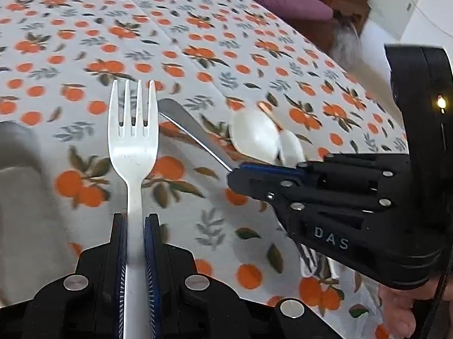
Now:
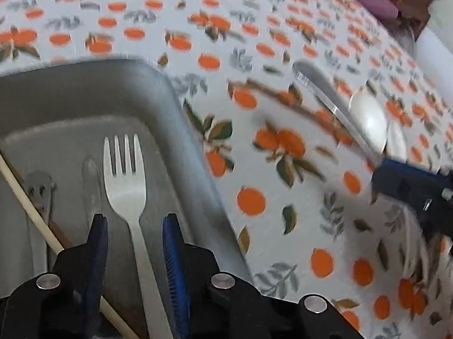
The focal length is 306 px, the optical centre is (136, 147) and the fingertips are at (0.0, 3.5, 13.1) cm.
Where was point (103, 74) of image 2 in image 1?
out of view
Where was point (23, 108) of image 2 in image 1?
out of view
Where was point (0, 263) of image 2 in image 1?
out of view
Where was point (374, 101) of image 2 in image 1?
[263, 113]
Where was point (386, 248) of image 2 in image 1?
[280, 251]
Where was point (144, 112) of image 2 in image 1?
[33, 162]
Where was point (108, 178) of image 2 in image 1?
[5, 217]
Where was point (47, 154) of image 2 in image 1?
out of view
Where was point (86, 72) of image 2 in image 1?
out of view
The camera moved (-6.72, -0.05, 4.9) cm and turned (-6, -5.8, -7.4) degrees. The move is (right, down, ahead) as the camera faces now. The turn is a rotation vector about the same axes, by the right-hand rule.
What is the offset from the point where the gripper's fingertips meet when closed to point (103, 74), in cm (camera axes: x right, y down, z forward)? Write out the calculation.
Match in image 1: out of view, so can't triangulate
Depth by eye ≈ 18.4 cm
Right of the camera = (x − centre x) × depth / focal length = (103 − 136) × 18.4 / 306 = -2.0 cm
Down from the camera = (y − centre y) × depth / focal length = (74 − 147) × 18.4 / 306 = -4.4 cm
Offset = (right, down, depth) − fingertips = (-2.0, -4.4, 18.4) − (0.0, 3.5, 13.1) = (-2.0, -7.9, 5.3) cm
Between the fingers? no
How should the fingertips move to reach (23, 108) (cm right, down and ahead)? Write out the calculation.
Match in image 1: out of view, so can't triangulate
Depth by eye ≈ 18.8 cm
Right of the camera ≈ -7.3 cm
Down from the camera ≈ -2.5 cm
Offset = (right, down, depth) − fingertips = (-7.3, -2.5, 18.8) − (0.0, 3.5, 13.1) = (-7.3, -6.0, 5.7) cm
Between the fingers? no
